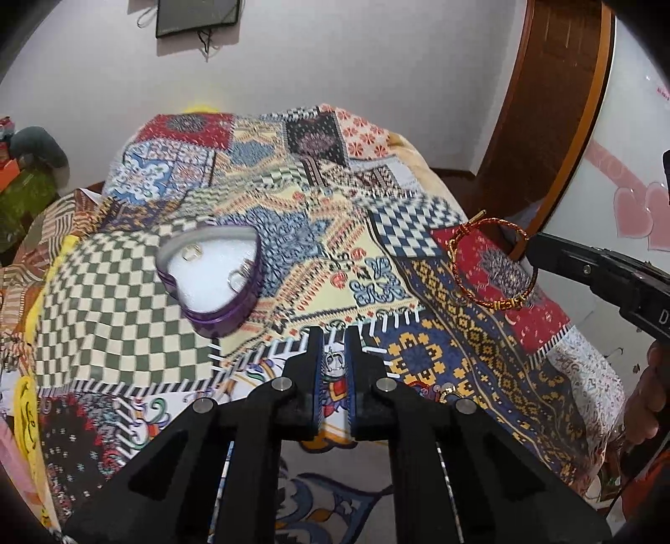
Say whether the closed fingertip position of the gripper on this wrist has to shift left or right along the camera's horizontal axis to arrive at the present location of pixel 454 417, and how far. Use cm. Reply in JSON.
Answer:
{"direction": "right", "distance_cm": 3.5}

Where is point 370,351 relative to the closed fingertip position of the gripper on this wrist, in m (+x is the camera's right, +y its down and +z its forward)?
(0.024, 0.021, 0.038)

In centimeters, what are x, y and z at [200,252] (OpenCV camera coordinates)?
(-12.2, -1.6, 21.1)

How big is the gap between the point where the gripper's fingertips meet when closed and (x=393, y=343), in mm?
61

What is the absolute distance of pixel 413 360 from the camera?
0.16 meters

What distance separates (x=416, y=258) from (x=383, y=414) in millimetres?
222

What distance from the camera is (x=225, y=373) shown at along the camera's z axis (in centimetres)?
15.8

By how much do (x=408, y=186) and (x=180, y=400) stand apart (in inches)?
21.42

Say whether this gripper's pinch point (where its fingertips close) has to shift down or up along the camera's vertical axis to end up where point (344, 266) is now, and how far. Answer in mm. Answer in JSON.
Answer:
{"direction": "up", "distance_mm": 38}

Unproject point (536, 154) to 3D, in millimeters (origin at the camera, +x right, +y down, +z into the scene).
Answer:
(1377, -791, 1231)

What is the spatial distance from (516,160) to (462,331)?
1.91m

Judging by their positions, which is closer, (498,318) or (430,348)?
(430,348)

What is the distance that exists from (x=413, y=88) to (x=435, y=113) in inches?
11.01

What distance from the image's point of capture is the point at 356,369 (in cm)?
8.7

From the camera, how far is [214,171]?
44.9 cm

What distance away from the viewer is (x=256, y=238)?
0.711 ft

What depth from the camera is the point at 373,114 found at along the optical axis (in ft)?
4.49

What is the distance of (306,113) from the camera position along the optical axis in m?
0.63

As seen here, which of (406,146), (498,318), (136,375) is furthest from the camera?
(406,146)

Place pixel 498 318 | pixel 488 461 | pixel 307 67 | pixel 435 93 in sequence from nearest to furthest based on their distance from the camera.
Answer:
1. pixel 488 461
2. pixel 498 318
3. pixel 307 67
4. pixel 435 93

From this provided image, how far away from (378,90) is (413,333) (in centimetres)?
155.3

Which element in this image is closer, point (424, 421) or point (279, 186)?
point (424, 421)

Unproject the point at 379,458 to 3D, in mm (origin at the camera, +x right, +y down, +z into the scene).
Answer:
(24, 102, 110)

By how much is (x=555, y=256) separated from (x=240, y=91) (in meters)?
1.42

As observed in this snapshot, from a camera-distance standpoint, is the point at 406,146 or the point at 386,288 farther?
the point at 406,146

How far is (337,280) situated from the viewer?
0.20 m

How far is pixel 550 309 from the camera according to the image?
0.24 metres
